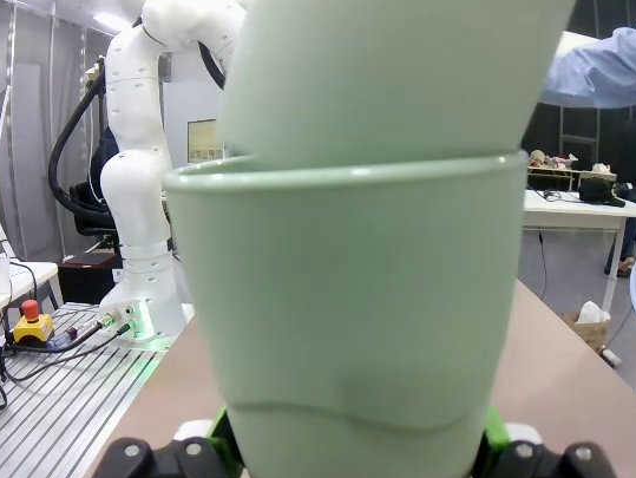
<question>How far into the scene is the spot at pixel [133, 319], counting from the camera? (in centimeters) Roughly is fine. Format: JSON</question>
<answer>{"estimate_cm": 82}</answer>
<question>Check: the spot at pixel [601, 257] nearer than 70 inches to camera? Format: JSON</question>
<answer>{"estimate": false}</answer>
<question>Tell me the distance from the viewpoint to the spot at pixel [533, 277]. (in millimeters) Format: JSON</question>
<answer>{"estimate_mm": 3309}</answer>
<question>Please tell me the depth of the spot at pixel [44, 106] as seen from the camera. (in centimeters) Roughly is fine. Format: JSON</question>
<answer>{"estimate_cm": 322}</answer>
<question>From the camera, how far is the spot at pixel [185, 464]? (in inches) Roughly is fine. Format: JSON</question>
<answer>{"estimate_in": 3}</answer>
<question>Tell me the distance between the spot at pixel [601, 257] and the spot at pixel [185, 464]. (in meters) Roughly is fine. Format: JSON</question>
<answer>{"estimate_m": 4.83}</answer>
